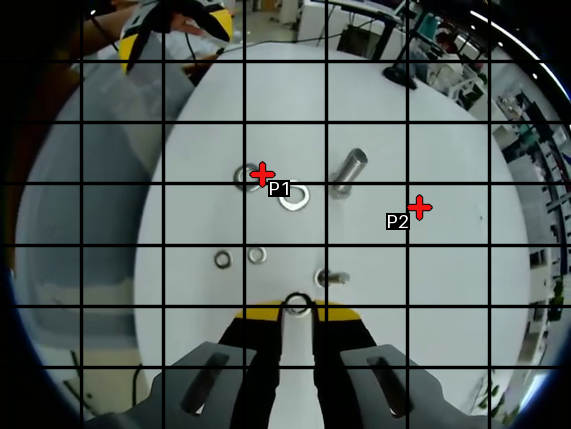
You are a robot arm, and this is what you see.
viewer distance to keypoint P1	214 mm
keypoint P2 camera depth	229 mm
